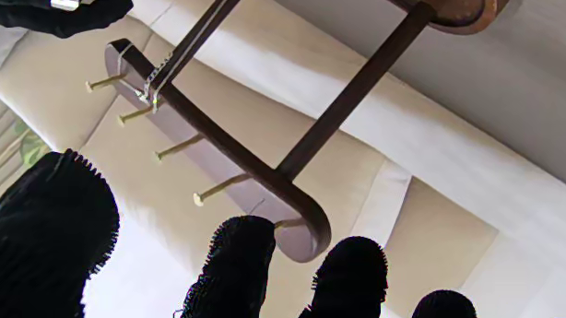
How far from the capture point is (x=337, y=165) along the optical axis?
52.9 centimetres

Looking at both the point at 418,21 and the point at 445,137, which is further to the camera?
the point at 445,137

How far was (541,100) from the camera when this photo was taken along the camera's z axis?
35.7 cm

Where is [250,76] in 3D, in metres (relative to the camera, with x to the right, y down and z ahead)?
(-0.040, -0.101, 0.619)

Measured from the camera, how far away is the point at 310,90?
582 mm

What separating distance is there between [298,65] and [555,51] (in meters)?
0.332

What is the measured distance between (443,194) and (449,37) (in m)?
0.175

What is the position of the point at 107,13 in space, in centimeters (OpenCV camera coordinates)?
(-13.2, -11.0, 37.4)

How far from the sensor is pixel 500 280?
454 millimetres

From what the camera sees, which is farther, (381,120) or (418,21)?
(381,120)

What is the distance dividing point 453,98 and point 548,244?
156 mm

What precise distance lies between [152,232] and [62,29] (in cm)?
27.7

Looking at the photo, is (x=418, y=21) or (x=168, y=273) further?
(x=168, y=273)

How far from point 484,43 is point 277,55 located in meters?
0.296

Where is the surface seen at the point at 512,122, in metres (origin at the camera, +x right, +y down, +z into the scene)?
(0.194, -0.031, 0.429)

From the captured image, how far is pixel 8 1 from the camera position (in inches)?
12.53

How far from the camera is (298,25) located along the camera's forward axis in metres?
0.606

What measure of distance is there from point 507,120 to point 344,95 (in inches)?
7.58

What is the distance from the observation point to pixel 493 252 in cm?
46.3

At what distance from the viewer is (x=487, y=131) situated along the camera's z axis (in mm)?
492

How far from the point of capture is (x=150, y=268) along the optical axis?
0.559 meters
